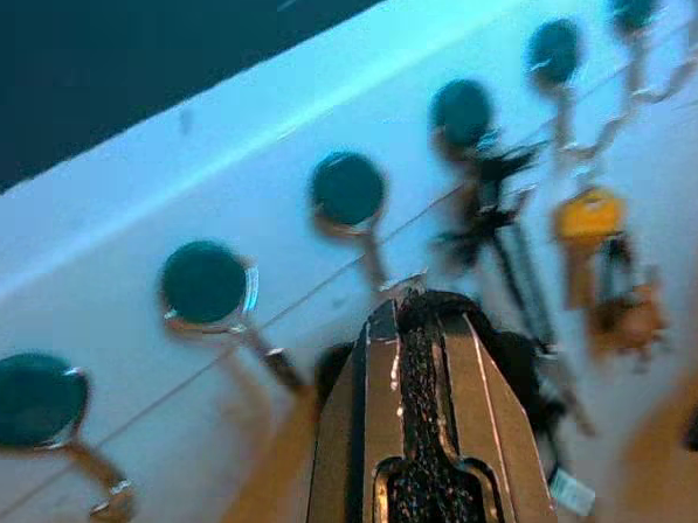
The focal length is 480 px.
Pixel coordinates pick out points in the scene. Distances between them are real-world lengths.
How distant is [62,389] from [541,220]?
15.1 centimetres

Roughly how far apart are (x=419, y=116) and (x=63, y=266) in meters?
0.098

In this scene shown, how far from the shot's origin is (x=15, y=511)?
0.361 ft

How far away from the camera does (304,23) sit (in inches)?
4.62

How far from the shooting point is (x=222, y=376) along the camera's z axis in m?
0.125

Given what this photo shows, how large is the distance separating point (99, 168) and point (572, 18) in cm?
14.9

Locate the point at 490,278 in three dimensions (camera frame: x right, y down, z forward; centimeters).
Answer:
(4.7, 0.6, 15.8)

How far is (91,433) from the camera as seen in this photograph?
0.113 metres

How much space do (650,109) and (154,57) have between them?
17.9 cm

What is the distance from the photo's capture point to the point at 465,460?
0.065m

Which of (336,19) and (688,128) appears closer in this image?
(336,19)

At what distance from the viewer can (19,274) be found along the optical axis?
3.97 inches

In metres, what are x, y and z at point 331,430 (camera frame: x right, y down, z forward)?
(-0.003, 0.026, 0.074)

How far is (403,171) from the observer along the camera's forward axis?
136 mm

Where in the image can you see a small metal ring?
[405,284]

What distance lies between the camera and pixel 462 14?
13.6cm
